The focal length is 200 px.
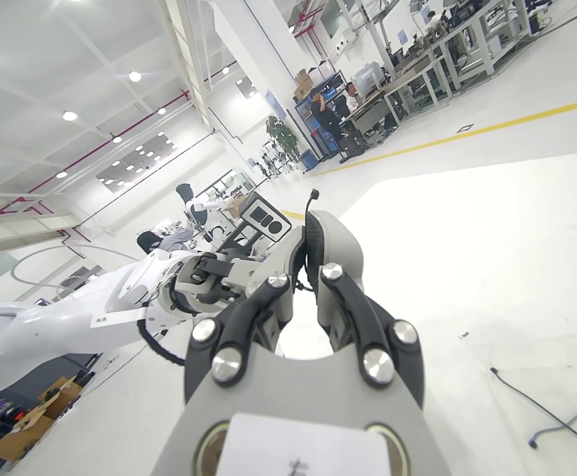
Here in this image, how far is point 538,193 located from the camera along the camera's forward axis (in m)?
0.326

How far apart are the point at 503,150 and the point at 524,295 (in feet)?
6.101

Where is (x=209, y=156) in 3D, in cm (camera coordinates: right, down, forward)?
(-306.4, -211.2, 635.5)

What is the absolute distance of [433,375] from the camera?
9.15 inches

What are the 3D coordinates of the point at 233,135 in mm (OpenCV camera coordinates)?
(-2292, -2770, 6320)

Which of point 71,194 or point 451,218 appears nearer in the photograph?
point 451,218

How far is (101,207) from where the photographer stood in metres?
5.462

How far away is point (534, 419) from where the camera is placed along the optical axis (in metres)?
0.168

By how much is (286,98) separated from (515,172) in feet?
15.148

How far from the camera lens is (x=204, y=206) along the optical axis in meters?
2.713

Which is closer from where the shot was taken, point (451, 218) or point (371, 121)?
point (451, 218)

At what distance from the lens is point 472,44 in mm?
2886

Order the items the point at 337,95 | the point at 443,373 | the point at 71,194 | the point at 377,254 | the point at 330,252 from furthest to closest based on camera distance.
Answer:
the point at 71,194 > the point at 337,95 > the point at 377,254 > the point at 443,373 > the point at 330,252

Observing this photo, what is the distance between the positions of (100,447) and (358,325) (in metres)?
3.266

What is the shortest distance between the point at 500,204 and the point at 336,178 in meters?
3.280

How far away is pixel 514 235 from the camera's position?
298 millimetres

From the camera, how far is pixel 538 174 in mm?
350
